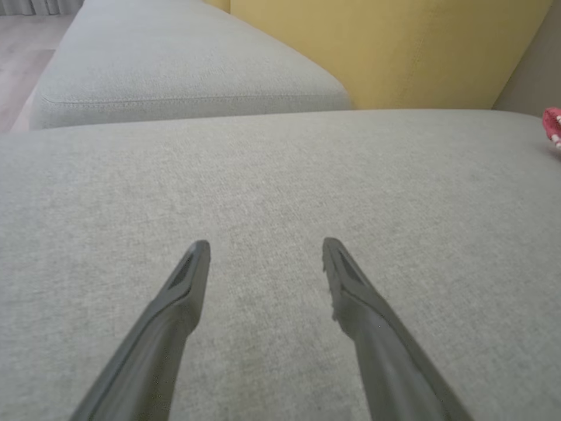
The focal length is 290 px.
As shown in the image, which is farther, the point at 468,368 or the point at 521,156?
the point at 521,156

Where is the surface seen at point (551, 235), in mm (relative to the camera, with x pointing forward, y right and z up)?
(193, 182, -17)

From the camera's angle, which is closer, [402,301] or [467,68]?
[402,301]

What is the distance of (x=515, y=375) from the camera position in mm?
116

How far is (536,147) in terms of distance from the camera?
1.085 ft

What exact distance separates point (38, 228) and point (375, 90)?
0.588m

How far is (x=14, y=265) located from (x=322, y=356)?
0.141 metres

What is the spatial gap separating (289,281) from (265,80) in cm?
44.1

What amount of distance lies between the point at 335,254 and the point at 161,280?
3.11 inches

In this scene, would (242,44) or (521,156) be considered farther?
(242,44)

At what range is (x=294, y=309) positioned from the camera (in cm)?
12.3

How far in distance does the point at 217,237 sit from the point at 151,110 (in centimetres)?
34.3

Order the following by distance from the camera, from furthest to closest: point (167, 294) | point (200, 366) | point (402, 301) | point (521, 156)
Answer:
1. point (521, 156)
2. point (402, 301)
3. point (200, 366)
4. point (167, 294)

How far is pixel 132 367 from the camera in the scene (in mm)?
57

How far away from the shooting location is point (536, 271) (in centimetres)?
16.4

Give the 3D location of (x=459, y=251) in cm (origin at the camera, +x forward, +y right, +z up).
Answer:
(16.6, 10.2, -2.4)

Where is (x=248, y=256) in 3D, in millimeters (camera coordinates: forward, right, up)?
(141, -16, -23)

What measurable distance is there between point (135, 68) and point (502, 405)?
1.766 ft

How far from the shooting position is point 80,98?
0.378 m

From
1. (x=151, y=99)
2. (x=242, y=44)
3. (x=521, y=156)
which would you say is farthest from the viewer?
(x=242, y=44)

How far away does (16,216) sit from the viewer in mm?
142

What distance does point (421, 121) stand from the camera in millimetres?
344

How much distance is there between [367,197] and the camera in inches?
7.55
